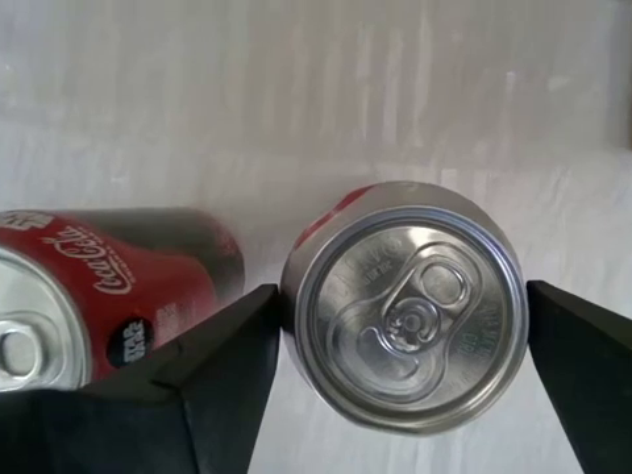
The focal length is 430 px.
Taking horizontal pixel position as a number rising toward the right, does the silver-topped can seen at column 404, row 310 score higher than the red cola can seen at column 69, row 296?
Yes.

If the silver-topped can seen at column 404, row 310 were shoved straight away from the red cola can seen at column 69, row 296, which way would it slide in the camera's view, left or right?
Right.

